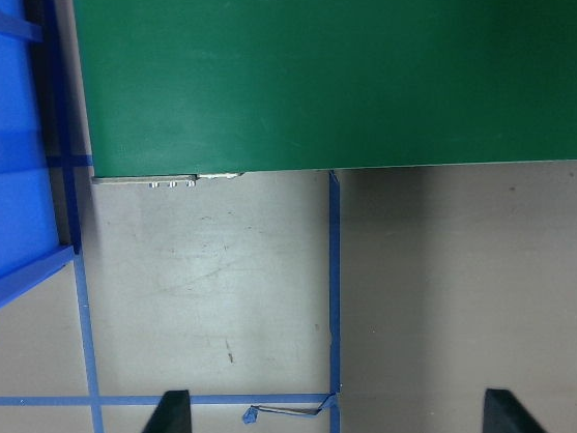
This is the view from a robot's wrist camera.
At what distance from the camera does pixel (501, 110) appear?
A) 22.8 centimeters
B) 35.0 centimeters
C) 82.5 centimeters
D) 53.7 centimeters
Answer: B)
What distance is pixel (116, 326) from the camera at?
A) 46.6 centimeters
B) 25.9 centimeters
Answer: A)
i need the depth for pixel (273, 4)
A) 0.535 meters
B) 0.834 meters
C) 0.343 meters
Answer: C)
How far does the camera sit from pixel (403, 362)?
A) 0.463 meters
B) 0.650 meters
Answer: A)
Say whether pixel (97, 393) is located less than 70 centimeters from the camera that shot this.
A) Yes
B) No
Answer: A)
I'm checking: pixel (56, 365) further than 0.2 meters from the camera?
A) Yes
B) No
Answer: A)
